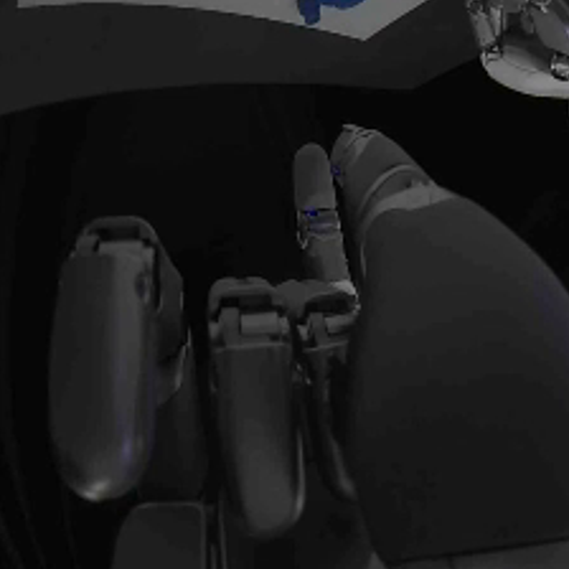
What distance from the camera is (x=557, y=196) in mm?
843

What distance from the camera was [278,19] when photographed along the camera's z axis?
0.993 feet

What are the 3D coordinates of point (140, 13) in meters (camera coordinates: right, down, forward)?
(-0.125, -0.163, 0.234)

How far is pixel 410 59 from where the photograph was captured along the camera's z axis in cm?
55.1

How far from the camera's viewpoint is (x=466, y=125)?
921mm

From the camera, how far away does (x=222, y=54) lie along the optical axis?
0.343m

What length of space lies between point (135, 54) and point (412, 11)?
326 millimetres

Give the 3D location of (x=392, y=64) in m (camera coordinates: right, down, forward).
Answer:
(0.185, -0.327, 0.552)

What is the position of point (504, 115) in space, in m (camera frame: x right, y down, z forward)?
(0.679, -0.435, 0.865)

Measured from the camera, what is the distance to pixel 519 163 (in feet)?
2.861

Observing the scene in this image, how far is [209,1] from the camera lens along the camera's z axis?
247mm

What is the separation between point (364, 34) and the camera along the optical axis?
394 millimetres

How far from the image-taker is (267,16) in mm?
294

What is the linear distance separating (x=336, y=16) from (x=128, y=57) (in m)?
0.219
